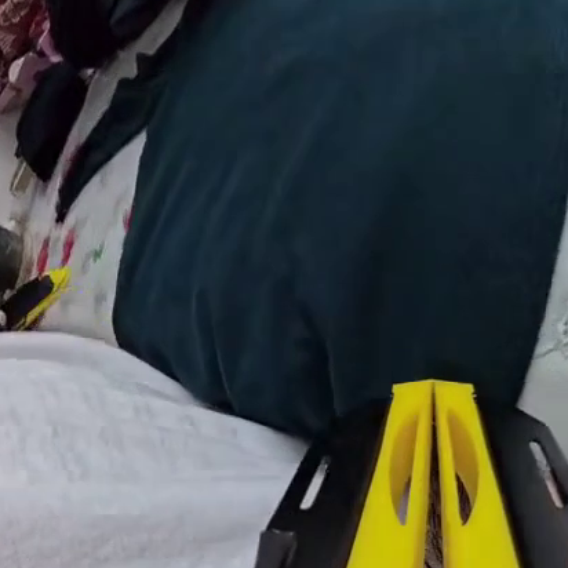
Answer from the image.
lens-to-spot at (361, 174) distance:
9.1 inches.
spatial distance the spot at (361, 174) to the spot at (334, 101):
2.9 inches.
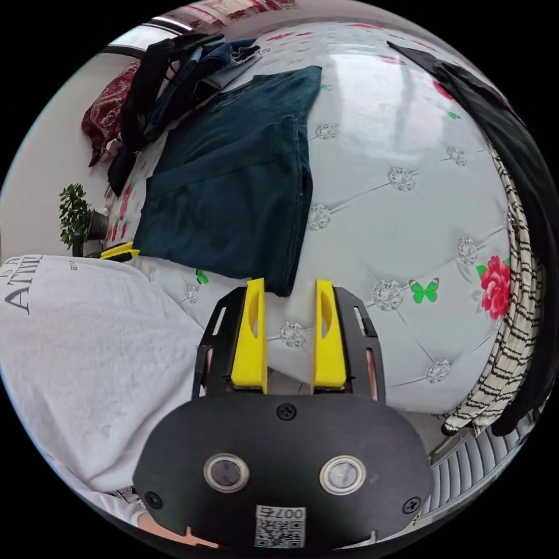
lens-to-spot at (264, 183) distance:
7.6 inches.
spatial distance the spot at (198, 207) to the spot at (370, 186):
10.5 inches.
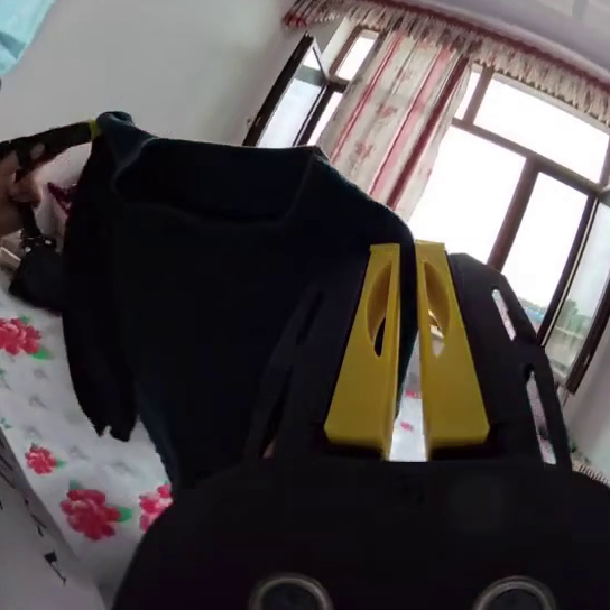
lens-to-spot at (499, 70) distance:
65.3 inches.
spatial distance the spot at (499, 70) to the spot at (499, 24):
17.3 inches.
